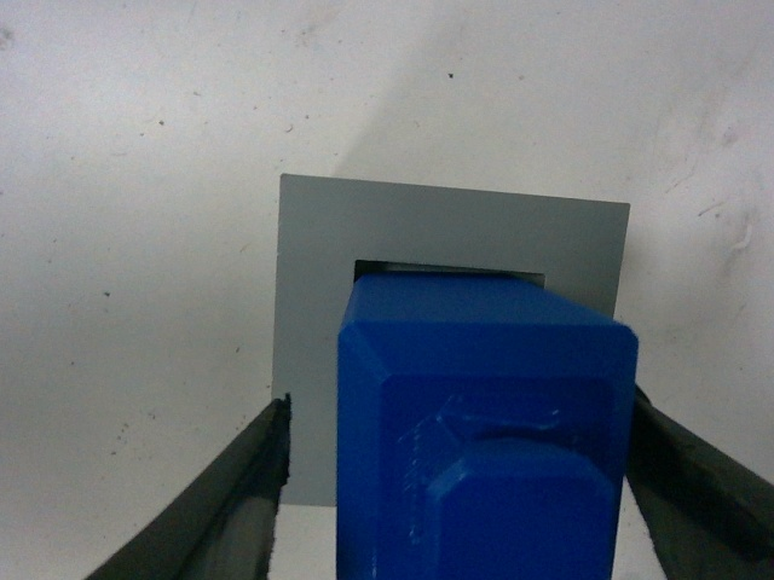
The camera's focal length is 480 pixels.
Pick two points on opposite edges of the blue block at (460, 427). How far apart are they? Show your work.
Physical span ≈ 4.7 cm
Endpoints: (339, 426), (628, 429)
Apparent span = √((628 - 339)² + (429 - 426)²) = 289 px
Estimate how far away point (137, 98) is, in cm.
19.1
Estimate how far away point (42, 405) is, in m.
0.209
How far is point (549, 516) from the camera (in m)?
0.065
